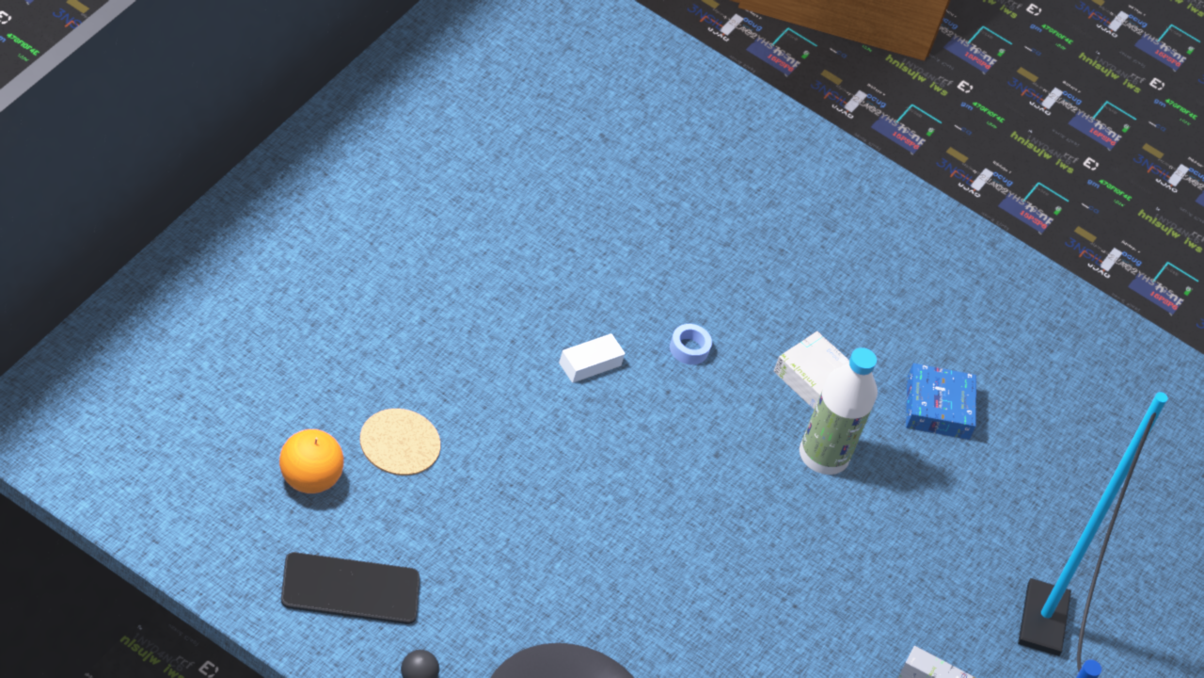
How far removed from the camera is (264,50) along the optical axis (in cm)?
394.4

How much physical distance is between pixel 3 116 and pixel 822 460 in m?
1.086

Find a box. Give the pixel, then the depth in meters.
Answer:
(809, 366), 4.012 meters

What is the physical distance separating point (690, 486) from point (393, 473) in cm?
35.5

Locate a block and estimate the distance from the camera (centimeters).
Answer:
(592, 358), 396.4 centimeters

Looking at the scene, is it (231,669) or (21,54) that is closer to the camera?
(231,669)

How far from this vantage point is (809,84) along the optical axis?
5.696 meters

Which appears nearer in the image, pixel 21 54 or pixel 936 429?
pixel 936 429

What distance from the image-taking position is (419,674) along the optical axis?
362.3 cm

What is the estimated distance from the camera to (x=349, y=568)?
3.725 metres

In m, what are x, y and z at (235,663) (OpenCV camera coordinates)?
(-0.525, 0.465, 4.743)

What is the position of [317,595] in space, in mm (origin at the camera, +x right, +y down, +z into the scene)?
(-318, 286, 3694)

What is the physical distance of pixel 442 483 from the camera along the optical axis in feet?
12.581

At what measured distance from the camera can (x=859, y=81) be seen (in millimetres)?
5724

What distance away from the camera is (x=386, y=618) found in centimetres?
369.4

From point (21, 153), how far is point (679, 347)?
890 mm

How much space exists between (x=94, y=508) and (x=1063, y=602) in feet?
3.709

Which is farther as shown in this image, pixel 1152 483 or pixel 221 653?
pixel 221 653

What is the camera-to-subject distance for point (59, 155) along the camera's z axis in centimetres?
360.2
